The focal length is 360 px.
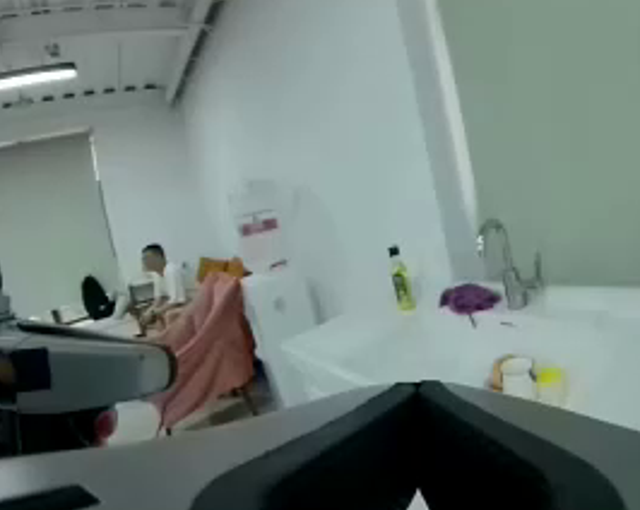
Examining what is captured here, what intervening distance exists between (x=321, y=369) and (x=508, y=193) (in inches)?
28.95

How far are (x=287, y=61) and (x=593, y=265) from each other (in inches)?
61.37

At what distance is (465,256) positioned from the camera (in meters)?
1.112

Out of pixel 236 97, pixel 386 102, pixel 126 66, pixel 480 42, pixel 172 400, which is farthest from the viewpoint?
pixel 126 66

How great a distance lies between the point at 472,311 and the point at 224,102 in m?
2.255

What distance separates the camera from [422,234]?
3.790 feet

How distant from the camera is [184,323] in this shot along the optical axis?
2.216m

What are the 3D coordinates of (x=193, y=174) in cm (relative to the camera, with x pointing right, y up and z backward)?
(-131.1, 78.8, -376.3)

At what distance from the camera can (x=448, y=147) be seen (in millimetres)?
1073

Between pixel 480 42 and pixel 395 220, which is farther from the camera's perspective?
pixel 395 220

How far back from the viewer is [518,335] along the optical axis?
81.1 cm

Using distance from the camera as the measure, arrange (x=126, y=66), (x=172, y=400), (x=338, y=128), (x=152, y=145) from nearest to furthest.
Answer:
(x=338, y=128)
(x=172, y=400)
(x=126, y=66)
(x=152, y=145)

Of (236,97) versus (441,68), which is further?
(236,97)

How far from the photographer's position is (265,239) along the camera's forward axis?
5.968 feet

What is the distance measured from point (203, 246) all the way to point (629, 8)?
3960 millimetres

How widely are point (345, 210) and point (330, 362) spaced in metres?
0.742

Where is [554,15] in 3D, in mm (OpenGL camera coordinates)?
(584, 630, -684)

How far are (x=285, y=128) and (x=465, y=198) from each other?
104.1 centimetres

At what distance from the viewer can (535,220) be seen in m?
0.933

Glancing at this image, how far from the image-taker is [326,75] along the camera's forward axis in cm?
138.5

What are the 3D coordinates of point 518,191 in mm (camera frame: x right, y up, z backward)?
(584, 182, -957)

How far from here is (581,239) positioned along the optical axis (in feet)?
2.703

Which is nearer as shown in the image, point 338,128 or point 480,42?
point 480,42
